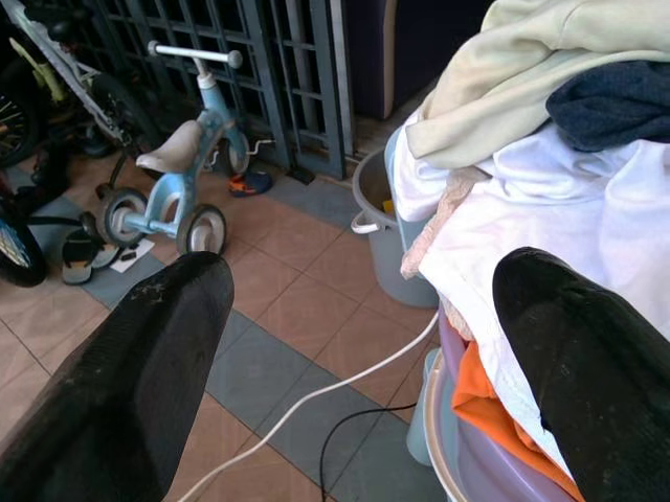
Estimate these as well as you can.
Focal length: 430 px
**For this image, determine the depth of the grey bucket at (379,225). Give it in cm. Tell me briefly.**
Roughly 81.4 cm.

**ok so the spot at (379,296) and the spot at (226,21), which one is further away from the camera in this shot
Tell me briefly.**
Looks like the spot at (226,21).

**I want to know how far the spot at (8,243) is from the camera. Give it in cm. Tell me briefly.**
It's about 110.8 cm away.

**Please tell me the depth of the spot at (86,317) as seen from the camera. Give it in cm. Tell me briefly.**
Its depth is about 109.0 cm.

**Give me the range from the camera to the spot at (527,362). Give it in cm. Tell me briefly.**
The depth is 9.2 cm.

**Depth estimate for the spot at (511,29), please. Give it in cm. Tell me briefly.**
Close to 23.3 cm.

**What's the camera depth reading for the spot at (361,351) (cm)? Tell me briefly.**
The camera is 93.6 cm from the spot at (361,351).

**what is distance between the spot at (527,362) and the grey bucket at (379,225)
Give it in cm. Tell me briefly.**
About 72.8 cm.

